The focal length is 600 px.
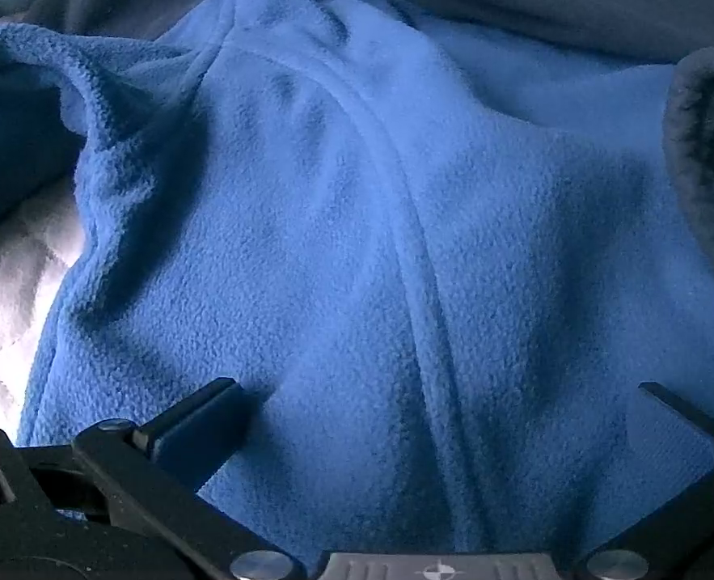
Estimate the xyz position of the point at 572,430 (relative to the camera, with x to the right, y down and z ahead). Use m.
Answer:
(0.053, 0.036, 0.141)

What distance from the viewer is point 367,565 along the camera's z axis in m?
0.063

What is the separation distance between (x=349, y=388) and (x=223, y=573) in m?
0.081

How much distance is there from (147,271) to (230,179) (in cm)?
4.2

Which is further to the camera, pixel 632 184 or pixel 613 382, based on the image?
pixel 632 184

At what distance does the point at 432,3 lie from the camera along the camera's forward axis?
0.840ft

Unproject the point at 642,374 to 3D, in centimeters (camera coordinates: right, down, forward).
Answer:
(7.7, 2.4, 15.0)

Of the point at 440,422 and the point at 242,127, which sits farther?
the point at 242,127

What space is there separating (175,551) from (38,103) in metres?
0.175

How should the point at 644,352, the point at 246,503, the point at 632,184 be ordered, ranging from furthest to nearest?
1. the point at 632,184
2. the point at 644,352
3. the point at 246,503

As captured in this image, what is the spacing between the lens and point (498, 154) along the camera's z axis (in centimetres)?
16.8

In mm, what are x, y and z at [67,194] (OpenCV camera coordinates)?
(-115, -35, 215)

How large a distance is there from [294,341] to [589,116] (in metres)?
0.169

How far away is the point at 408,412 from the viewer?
137 millimetres

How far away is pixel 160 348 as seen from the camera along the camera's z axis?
0.529ft

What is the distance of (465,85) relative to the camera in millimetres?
186

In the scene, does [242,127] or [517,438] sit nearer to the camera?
[517,438]

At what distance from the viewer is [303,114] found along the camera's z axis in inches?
7.99

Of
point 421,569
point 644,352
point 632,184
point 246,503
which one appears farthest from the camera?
point 632,184

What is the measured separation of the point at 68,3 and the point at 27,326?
0.675ft

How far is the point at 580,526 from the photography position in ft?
0.427

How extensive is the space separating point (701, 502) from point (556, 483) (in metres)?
0.069

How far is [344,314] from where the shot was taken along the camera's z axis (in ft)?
0.514
